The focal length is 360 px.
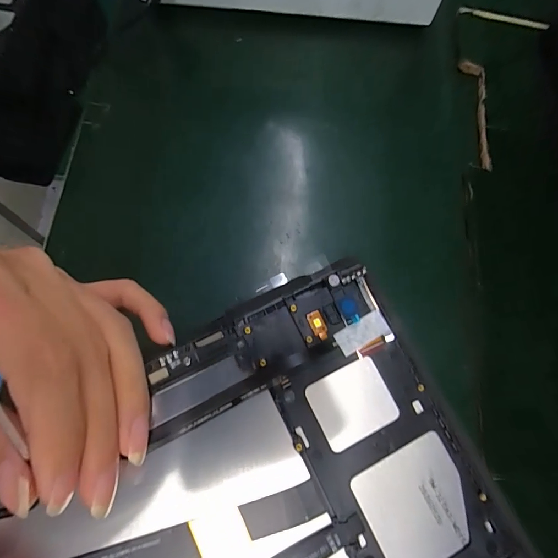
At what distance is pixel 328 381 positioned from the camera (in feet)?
0.49

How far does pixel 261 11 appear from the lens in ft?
1.22

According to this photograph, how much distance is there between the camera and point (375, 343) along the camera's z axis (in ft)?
0.50

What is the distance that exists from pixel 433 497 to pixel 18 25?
0.59 metres

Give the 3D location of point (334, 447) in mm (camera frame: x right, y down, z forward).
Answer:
(22, 67, 143)

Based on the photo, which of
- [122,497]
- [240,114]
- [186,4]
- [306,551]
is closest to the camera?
[306,551]

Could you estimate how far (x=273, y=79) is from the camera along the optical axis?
42.9 cm

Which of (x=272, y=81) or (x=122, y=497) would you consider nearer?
(x=122, y=497)

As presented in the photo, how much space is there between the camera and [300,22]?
0.38 meters

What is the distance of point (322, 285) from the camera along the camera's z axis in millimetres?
157

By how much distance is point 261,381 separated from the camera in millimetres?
144

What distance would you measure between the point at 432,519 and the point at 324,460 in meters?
0.05

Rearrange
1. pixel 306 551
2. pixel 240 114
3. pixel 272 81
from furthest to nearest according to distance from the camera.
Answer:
pixel 240 114 > pixel 272 81 > pixel 306 551

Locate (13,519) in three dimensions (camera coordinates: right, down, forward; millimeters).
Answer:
(-103, 93, 140)

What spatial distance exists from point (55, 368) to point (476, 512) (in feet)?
0.53

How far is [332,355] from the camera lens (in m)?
0.15

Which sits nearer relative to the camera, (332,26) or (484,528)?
(484,528)

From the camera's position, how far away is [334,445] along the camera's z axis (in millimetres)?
144

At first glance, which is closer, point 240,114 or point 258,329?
point 258,329

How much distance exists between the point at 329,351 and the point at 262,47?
38.8cm

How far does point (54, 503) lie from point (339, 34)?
0.46 m

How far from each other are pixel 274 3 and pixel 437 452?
0.42m

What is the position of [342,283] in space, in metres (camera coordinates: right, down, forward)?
(0.027, 0.002, 0.156)
